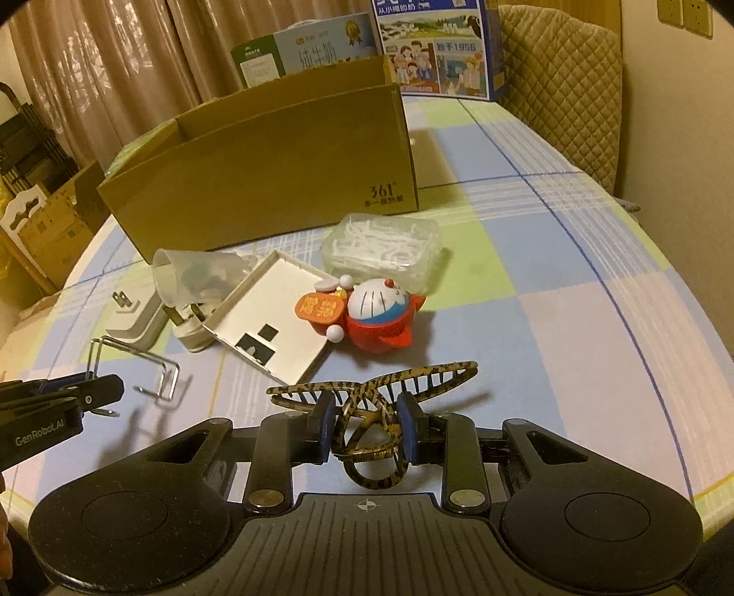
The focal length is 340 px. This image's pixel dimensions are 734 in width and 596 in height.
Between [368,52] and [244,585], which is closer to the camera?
[244,585]

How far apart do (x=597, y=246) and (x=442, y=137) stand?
0.28m

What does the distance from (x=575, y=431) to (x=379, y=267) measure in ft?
0.56

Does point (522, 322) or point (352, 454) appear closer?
point (352, 454)

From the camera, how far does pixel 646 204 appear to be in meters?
0.65

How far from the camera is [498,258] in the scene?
0.26 m

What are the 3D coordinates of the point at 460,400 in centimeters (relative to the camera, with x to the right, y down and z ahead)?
(5.4, 4.8, 19.1)

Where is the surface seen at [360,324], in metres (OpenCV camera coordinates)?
(-0.004, 0.004, 0.194)

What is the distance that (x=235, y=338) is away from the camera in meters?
0.23

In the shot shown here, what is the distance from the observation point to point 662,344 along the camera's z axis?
17.3 centimetres

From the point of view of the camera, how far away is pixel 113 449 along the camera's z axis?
0.21 m

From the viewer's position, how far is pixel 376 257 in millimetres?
250

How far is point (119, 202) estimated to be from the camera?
289mm

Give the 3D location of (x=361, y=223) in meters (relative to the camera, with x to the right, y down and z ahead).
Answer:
(-0.005, -0.078, 0.276)

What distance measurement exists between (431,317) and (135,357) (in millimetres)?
270

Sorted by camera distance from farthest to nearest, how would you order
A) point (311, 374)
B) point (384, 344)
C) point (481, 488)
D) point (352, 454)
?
point (311, 374) → point (384, 344) → point (352, 454) → point (481, 488)

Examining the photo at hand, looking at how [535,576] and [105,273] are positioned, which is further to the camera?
[105,273]

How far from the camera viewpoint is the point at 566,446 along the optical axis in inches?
2.79

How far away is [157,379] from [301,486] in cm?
16.5

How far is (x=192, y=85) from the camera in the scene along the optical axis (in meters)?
1.14

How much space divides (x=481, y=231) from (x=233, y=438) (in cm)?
26.4

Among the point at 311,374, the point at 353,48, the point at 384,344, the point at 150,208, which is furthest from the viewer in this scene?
the point at 353,48

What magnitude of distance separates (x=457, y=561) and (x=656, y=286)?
0.28 m
